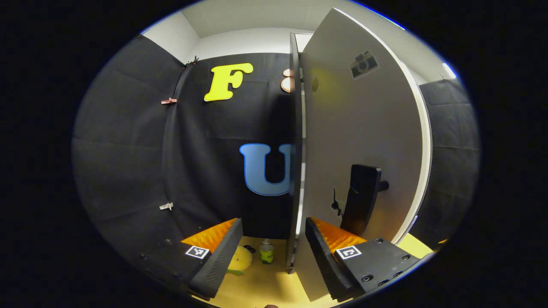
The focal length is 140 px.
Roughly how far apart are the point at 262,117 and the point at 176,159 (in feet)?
1.83

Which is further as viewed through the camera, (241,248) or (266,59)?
(266,59)

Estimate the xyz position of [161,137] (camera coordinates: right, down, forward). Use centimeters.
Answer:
(-63.2, -11.8, 57.7)

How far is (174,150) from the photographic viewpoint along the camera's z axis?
63.8cm

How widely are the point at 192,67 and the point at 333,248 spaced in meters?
1.16

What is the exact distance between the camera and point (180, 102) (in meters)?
0.64

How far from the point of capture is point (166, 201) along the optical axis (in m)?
0.58

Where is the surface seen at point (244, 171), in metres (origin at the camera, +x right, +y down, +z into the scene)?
(-0.147, 0.092, 0.686)

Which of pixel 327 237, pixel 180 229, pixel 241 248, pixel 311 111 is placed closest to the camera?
pixel 327 237

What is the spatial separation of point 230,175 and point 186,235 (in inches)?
23.73

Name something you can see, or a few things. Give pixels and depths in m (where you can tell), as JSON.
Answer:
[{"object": "table", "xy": [261, 286]}, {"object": "yellow toy", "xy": [239, 258]}, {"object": "small bottle", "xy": [266, 252], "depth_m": 0.453}, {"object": "black handle", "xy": [360, 199]}]

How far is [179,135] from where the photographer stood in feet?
2.12

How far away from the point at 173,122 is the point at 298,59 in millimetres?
747

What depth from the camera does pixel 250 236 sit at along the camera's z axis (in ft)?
2.30

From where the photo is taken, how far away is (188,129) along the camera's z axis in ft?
2.14

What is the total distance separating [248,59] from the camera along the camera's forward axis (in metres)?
0.67

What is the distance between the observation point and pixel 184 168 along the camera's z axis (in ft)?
2.15

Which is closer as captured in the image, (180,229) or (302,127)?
(302,127)
